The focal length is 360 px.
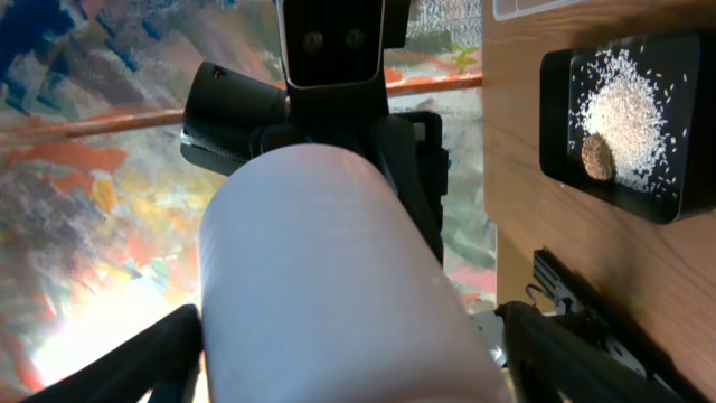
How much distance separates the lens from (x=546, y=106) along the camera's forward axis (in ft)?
1.857

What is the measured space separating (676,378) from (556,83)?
41.3 centimetres

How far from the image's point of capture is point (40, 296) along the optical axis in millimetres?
1164

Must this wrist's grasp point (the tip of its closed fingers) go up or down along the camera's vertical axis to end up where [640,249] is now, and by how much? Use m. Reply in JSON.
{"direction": "down", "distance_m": 0.027}

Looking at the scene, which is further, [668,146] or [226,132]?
[668,146]

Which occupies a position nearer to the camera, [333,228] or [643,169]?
[333,228]

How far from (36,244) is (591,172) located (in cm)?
144.7

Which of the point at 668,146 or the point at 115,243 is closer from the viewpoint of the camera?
the point at 668,146

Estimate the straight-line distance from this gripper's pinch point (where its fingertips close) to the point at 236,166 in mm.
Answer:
191

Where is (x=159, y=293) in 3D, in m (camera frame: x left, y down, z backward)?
(0.629, 0.304, -1.162)

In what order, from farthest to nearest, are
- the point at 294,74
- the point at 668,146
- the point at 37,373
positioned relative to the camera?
the point at 37,373
the point at 668,146
the point at 294,74

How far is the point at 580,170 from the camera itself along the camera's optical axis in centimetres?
54.9

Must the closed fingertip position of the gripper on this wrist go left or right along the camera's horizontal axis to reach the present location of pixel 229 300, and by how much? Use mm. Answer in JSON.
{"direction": "left", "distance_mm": 26}

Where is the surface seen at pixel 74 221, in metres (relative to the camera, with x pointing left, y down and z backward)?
(0.840, 0.065, -1.077)

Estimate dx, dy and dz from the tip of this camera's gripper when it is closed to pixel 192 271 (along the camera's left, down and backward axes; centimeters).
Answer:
(50.7, 19.1, -104.0)

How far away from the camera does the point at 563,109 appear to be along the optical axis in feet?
1.841

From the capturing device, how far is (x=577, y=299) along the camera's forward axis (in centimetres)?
55.8

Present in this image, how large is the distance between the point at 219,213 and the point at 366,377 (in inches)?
2.49

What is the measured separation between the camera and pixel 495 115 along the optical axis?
877mm

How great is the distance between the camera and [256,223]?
8.7 centimetres

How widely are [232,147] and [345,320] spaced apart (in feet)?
0.666

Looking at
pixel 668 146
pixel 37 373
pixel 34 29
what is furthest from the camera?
pixel 37 373

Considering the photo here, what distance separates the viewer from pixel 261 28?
35.57 inches

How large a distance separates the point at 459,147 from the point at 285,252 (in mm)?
985

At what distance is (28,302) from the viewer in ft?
3.846

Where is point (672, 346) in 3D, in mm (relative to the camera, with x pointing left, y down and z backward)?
(-367, 169, -415)

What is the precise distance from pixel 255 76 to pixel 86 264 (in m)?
0.803
